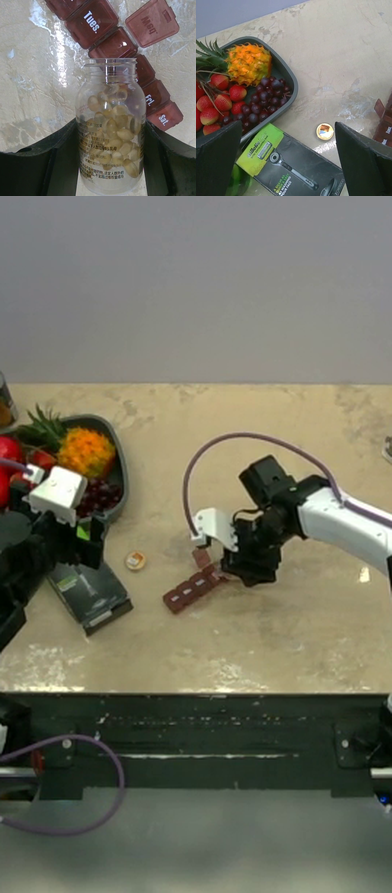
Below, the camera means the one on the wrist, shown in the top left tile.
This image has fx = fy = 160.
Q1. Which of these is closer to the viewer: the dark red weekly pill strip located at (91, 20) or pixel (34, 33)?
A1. The dark red weekly pill strip located at (91, 20) sits closer.

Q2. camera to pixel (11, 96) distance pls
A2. Pixel (11, 96) sits about 18.6 centimetres away.

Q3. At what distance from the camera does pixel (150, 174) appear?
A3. Estimated at 10.2 centimetres.

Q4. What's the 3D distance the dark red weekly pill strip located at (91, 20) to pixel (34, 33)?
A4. Close to 6.3 centimetres.

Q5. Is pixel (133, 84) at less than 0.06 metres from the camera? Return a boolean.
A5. false

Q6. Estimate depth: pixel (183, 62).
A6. Depth: 15.9 centimetres.

